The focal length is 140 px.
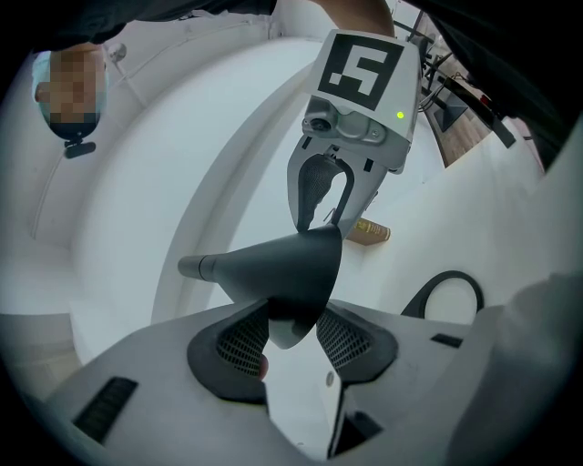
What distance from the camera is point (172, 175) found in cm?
46.5

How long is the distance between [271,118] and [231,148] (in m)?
0.429

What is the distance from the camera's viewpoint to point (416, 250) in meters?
0.291

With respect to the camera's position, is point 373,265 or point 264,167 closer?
point 373,265

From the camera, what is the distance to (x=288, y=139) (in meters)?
0.708

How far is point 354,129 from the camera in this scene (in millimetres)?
92

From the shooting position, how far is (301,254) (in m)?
0.120

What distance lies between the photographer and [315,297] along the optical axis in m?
0.103

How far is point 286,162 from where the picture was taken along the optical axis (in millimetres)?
668

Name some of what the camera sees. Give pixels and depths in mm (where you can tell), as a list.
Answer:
- black ring (447,291)
- cone (282,272): 118 mm

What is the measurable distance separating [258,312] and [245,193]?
2.043 ft

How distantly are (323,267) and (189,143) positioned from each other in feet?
2.634

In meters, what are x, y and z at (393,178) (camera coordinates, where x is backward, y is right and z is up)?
(-0.644, 0.575, 0.307)

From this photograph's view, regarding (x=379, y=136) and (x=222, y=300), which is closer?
(x=379, y=136)

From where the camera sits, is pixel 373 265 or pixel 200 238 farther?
pixel 200 238

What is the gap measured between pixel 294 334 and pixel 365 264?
19.91 inches

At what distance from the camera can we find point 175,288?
472mm

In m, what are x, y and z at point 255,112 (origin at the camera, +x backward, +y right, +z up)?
(-0.574, -0.194, 0.637)
